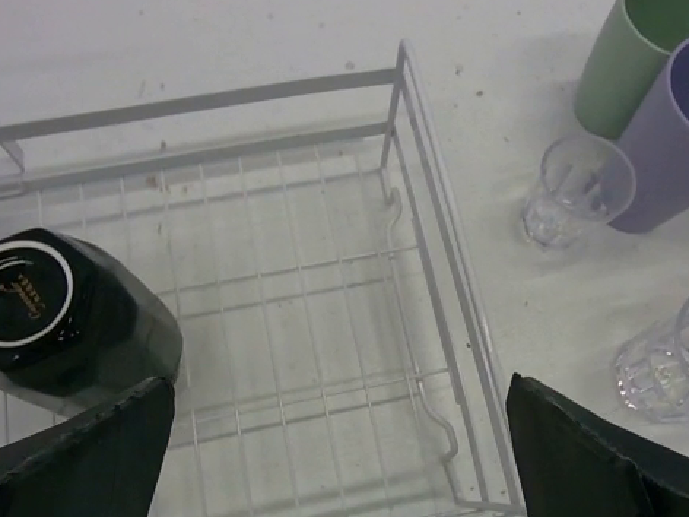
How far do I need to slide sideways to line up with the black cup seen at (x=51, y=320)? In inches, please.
4.7 inches left.
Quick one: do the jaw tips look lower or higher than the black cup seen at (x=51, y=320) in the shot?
Lower.
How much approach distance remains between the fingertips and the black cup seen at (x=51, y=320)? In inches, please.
~2.9 inches.
